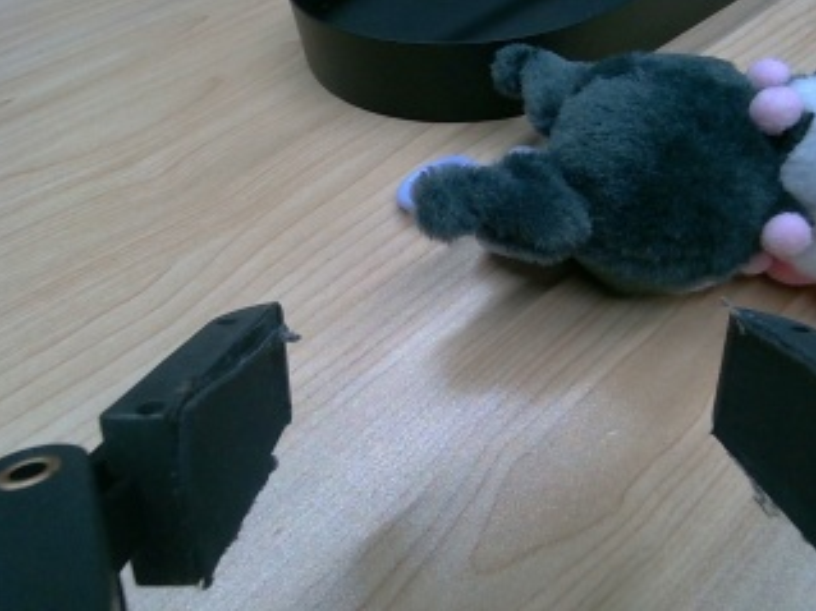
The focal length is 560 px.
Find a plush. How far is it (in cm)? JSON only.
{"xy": [712, 172], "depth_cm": 12.3}
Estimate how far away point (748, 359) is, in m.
0.083
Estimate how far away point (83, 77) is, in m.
0.254
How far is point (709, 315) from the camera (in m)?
0.150
